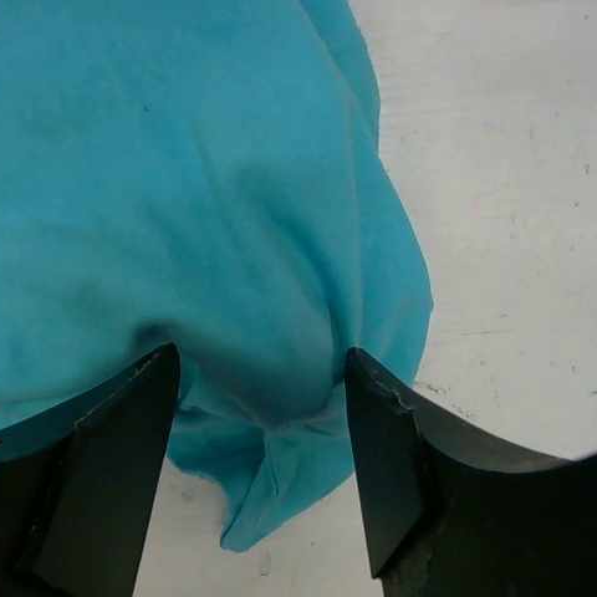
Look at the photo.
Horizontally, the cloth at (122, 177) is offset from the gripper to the left.
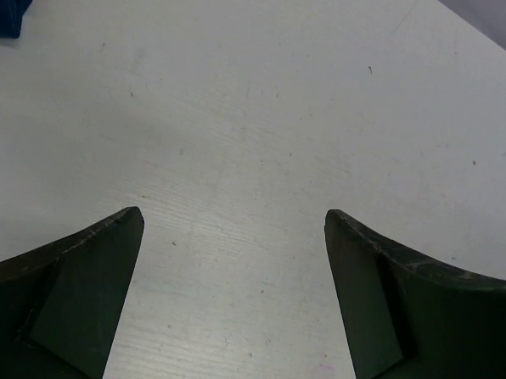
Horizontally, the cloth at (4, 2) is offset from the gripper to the left.
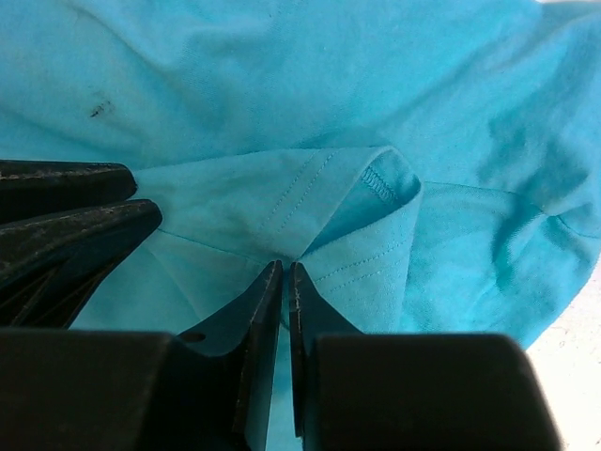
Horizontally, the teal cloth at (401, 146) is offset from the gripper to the right.
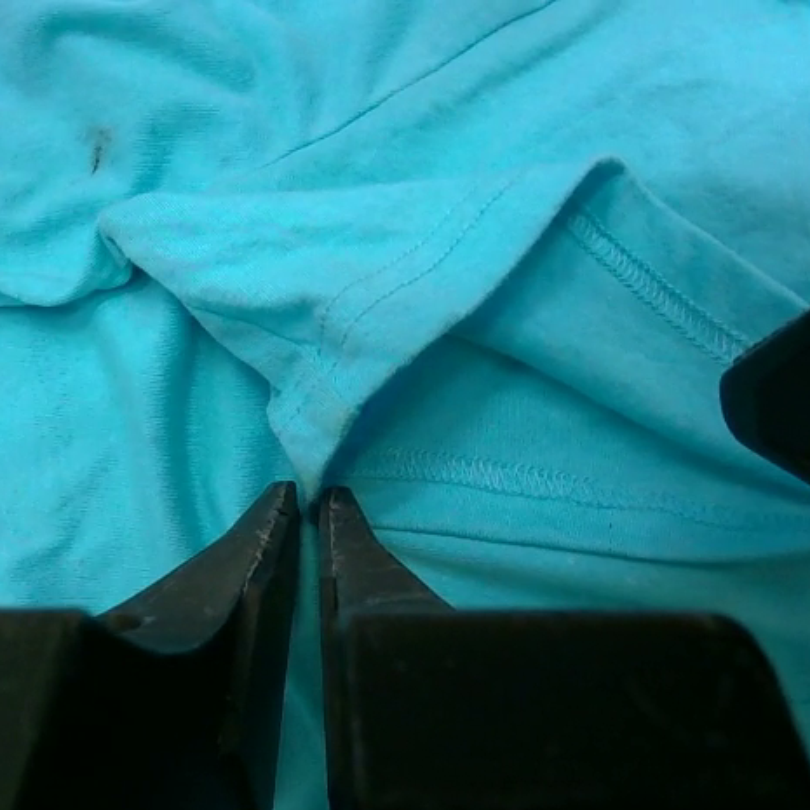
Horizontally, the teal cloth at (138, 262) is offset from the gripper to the left.
